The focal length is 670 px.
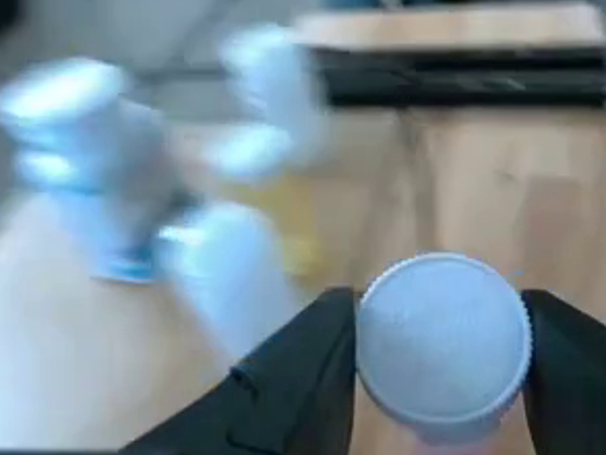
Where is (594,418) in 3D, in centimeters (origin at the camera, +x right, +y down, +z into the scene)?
(3.3, 2.2, 7.3)

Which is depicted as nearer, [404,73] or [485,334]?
[485,334]

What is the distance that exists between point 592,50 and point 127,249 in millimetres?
458

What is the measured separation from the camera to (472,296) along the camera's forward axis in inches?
3.84

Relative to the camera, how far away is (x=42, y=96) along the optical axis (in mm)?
263

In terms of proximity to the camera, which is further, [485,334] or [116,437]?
[116,437]

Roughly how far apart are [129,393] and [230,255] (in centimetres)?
8.0

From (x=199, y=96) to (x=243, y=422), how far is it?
240.1 centimetres

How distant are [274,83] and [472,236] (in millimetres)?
227

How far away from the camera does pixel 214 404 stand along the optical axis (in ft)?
0.228

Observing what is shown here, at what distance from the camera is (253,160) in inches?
9.50

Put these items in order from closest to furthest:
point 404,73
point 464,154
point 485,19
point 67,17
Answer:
1. point 464,154
2. point 404,73
3. point 485,19
4. point 67,17

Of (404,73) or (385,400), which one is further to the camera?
(404,73)

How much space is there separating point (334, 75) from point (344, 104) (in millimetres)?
34

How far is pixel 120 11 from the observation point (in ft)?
10.301

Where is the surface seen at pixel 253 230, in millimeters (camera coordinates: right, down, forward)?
(-15, 1, 210)

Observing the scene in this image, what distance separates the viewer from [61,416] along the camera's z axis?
255 mm

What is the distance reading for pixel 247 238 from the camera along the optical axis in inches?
8.25

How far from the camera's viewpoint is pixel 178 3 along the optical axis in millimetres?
3048

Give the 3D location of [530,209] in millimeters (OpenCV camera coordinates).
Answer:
(164, -13, 469)

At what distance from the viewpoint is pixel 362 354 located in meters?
0.098

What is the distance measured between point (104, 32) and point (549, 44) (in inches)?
107.63

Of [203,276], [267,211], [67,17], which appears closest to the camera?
[203,276]
